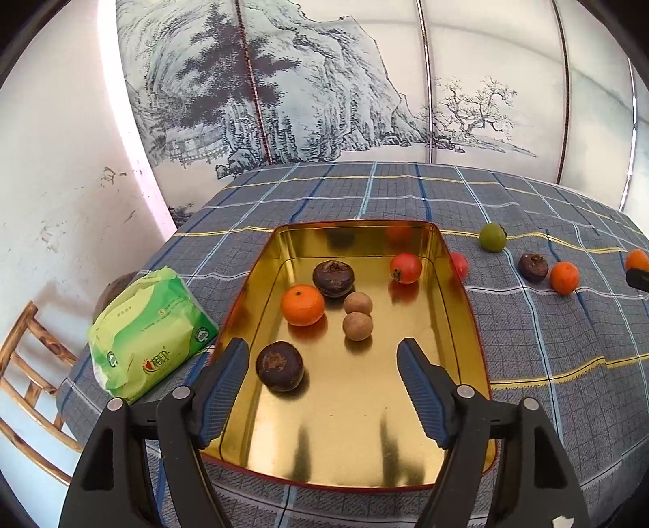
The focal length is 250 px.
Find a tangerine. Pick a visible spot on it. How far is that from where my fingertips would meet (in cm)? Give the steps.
Where the fingertips would meet: at (322, 341), depth ~ 13.1 cm
Tangerine: at (303, 303), depth ~ 21.1 cm
Ahead = object depth - fingertip depth = 21.1 - 13.1 = 8.0 cm
Right of the fingertips ~ -1.7 cm
Down from the fingertips ~ -1.1 cm
Distance = sqrt(ahead**2 + right**2 + down**2) = sqrt(8.0**2 + (-1.7)**2 + (-1.1)**2) = 8.3 cm
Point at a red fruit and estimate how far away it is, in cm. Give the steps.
Position in the image: (406, 265)
Edge pixels: (406, 253), (406, 284)
Apparent span = 284 - 253 = 31 px
Actual span ~ 3.0 cm
Distance = focal length * actual span / apparent span = 250 * 3.0 / 31 = 24.2 cm
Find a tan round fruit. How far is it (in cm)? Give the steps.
Position in the image: (357, 325)
Edge pixels: (342, 326), (372, 326)
Apparent span = 372 - 342 = 30 px
Actual span ~ 2.5 cm
Distance = focal length * actual span / apparent span = 250 * 2.5 / 30 = 20.8 cm
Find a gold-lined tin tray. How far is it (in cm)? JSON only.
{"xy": [348, 427], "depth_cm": 15.2}
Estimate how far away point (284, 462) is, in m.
0.136
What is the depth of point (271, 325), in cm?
23.1
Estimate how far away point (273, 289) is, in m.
0.262
